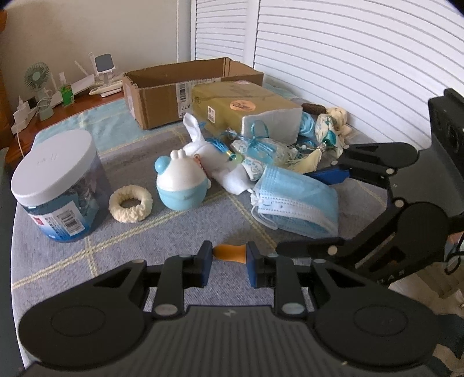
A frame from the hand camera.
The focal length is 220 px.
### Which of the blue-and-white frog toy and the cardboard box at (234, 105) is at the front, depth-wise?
The blue-and-white frog toy is nearer.

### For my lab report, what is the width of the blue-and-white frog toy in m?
0.042 metres, roughly.

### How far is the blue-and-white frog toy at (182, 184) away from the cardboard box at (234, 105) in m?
I get 0.114 metres.

